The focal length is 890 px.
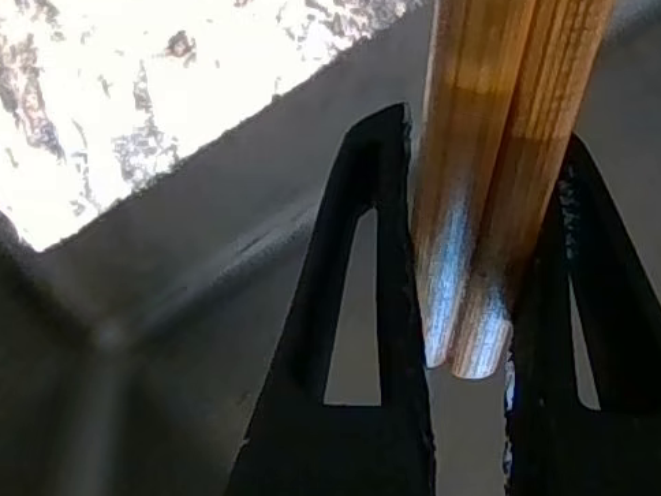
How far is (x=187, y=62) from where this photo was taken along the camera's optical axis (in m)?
0.33

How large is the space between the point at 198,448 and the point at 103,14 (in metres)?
0.16

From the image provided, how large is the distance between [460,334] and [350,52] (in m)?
0.24

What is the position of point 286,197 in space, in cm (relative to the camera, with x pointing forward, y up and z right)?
(35.2, 2.0, -1.7)

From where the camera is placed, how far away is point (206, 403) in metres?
0.33

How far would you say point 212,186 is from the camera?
34.6cm

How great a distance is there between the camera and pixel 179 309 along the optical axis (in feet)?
1.17

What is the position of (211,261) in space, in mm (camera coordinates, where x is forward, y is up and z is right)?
(354, -5, -46)

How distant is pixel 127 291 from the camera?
0.35 metres

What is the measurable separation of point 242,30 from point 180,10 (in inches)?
0.92

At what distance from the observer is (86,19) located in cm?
31.7

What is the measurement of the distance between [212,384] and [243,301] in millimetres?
34

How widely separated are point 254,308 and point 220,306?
0.052ft

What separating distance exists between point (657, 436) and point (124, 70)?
0.28 meters

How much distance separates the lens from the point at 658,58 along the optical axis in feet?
0.99

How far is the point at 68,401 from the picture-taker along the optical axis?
1.070 ft

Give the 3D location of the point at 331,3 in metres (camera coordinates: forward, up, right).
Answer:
(0.330, 0.092, 0.001)

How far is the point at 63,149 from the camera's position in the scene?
33.2 centimetres
